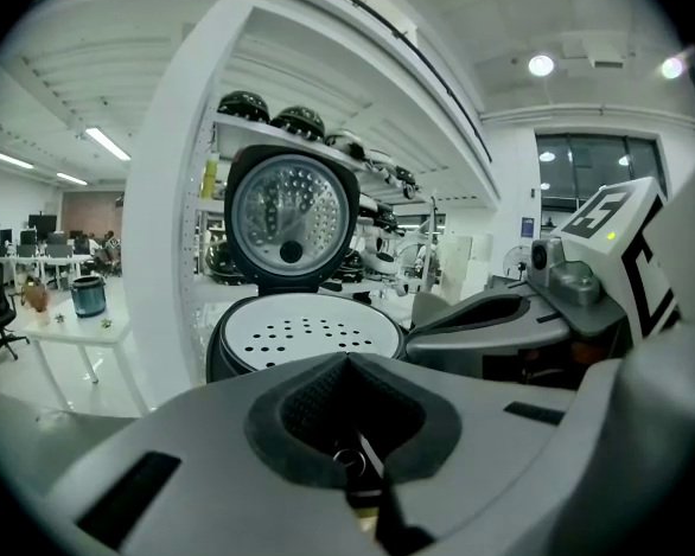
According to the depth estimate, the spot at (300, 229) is 1.1 ft from the camera.
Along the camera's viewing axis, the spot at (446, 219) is 14.1 ft out.
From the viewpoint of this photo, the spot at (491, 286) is 11.0 ft away.
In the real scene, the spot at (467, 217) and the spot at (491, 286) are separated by 5.8 ft, point to point.
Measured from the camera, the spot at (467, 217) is 12.6 ft away.
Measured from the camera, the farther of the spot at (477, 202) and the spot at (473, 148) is the spot at (477, 202).
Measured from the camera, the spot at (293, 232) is 1.1 ft away.
